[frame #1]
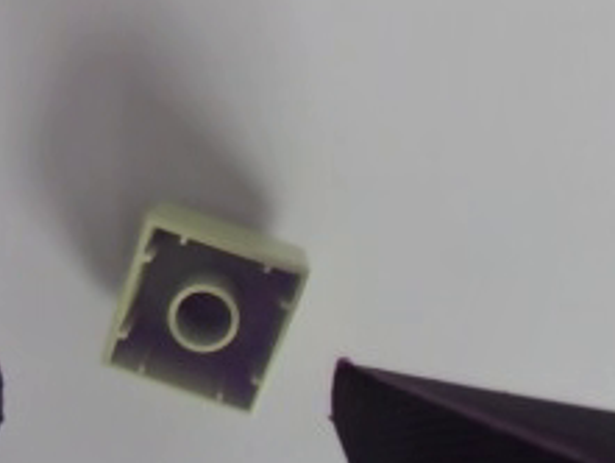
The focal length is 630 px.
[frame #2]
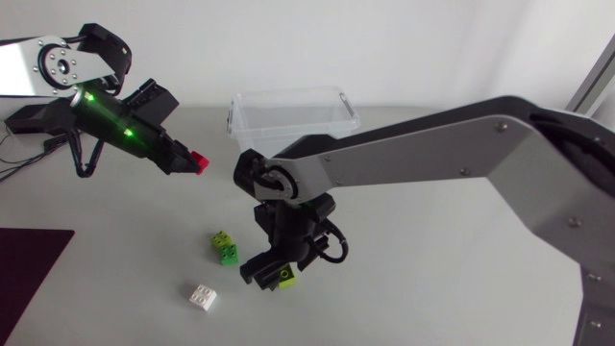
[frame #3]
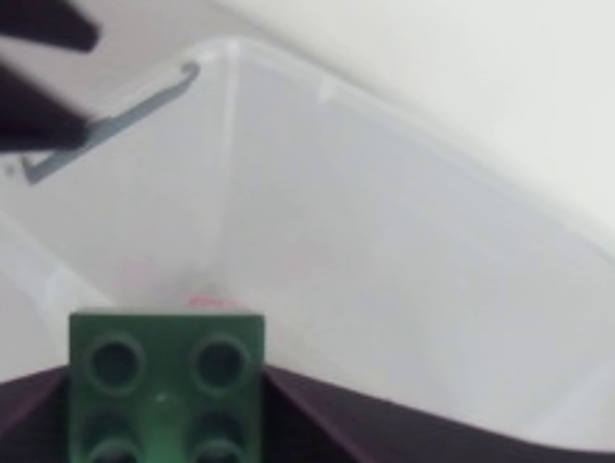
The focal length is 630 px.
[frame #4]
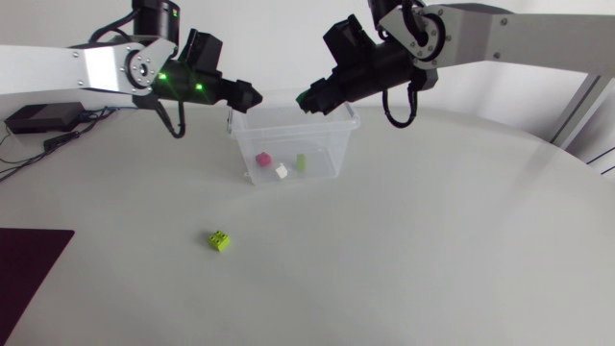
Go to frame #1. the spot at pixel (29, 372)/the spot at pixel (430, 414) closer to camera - the spot at pixel (430, 414)
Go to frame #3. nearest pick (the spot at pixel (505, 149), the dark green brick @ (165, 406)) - the dark green brick @ (165, 406)
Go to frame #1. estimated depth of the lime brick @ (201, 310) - 118 mm
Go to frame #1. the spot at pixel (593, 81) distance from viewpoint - 134 mm
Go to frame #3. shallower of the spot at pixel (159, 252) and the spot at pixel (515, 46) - the spot at pixel (159, 252)
